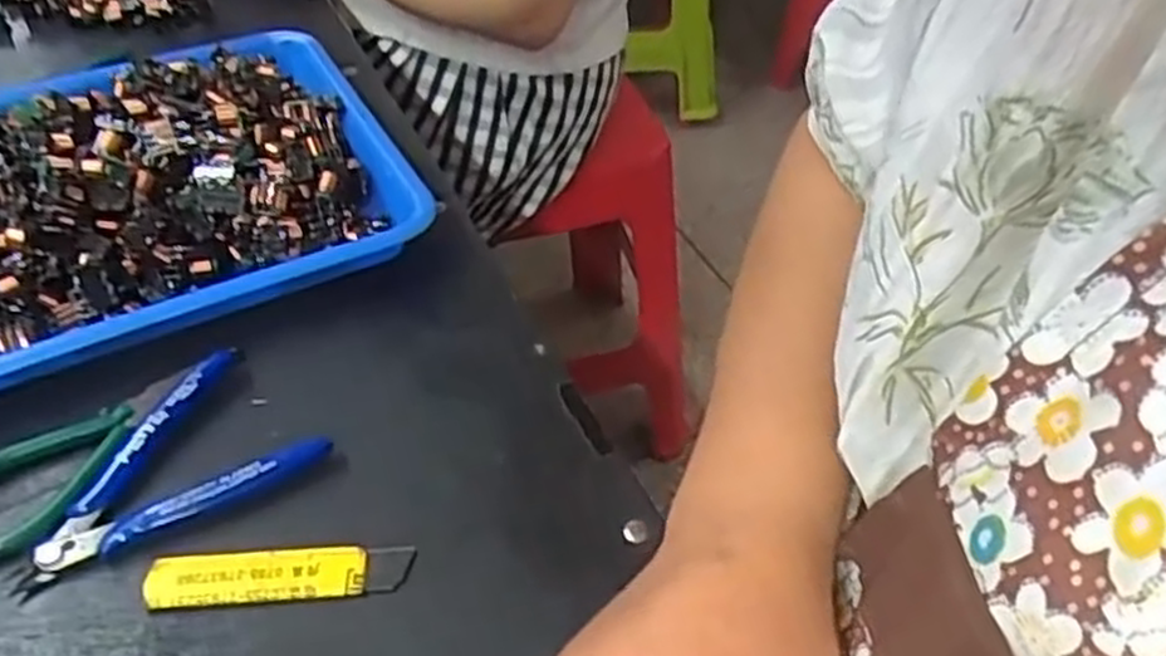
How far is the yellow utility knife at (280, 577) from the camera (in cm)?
35.1
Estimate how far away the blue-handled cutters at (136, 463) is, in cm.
38.5
